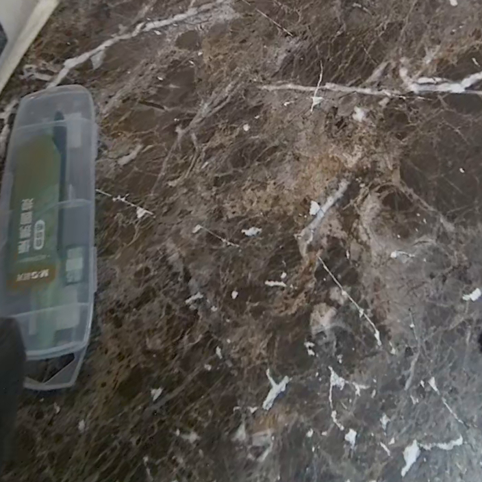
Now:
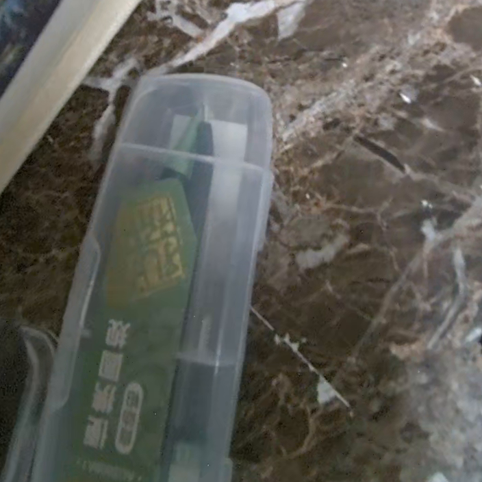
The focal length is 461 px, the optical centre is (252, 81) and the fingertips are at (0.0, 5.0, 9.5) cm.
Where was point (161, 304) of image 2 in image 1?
[47, 186]
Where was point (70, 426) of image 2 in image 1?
[10, 249]
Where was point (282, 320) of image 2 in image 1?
[115, 190]
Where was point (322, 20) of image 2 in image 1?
[114, 55]
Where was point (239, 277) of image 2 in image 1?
[87, 169]
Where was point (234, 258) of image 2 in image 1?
[83, 162]
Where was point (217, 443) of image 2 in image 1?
[86, 240]
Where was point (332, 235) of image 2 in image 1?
[134, 146]
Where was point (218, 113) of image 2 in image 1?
[66, 110]
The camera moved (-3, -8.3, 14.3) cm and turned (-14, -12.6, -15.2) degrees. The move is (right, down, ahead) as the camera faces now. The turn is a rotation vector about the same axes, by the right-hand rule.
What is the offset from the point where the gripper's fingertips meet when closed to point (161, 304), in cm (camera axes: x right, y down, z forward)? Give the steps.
Match in image 1: (47, 186)
Lens distortion: small
With the camera's turn undone = (47, 186) rotated by (14, 12.6, 15.2) degrees = (156, 30)
Disparity in y = 30 − 304 = -274 px
Pixels from centre = 30 − 81 = -51 px
Depth = (focal length × move down − pixels from centre × move ahead) / disparity = (461 × (-8.3) − (-51) × 14.3) / (-274) = (-3826.3 − (-729.3)) / (-274) = -3097 / (-274) = 11.3 cm
Right of the camera ≈ -2.3 cm
Down from the camera ≈ 5.1 cm
Offset = (right, down, depth) − fingertips = (-2.3, 5.1, 11.3) − (0.0, 5.0, 9.5) = (-2.3, 0.1, 1.8) cm
Between the fingers? no
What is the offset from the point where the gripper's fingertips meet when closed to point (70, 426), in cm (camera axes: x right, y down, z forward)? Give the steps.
Match in image 1: (10, 249)
Lens distortion: small
With the camera's turn undone = (10, 249) rotated by (14, 12.6, 15.2) degrees = (117, 74)
Disparity in y = 74 − 426 = -352 px
Pixels from centre = 74 − 81 = -7 px
Depth = (focal length × move down − pixels from centre × move ahead) / disparity = (461 × (-8.3) − (-7) × 14.3) / (-352) = (-3826.3 − (-100.1)) / (-352) = -3726.2 / (-352) = 10.6 cm
Right of the camera ≈ -4.2 cm
Down from the camera ≈ 7.5 cm
Offset = (right, down, depth) − fingertips = (-4.2, 7.5, 10.6) − (0.0, 5.0, 9.5) = (-4.2, 2.5, 1.1) cm
Between the fingers? no
